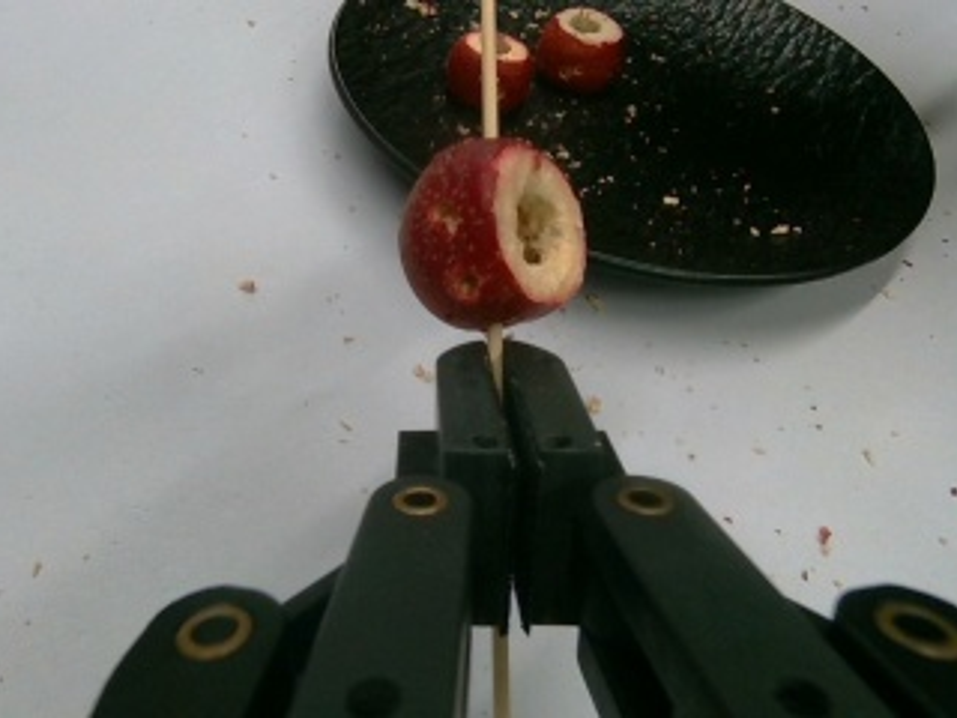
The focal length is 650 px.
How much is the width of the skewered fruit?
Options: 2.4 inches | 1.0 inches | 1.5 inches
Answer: 1.0 inches
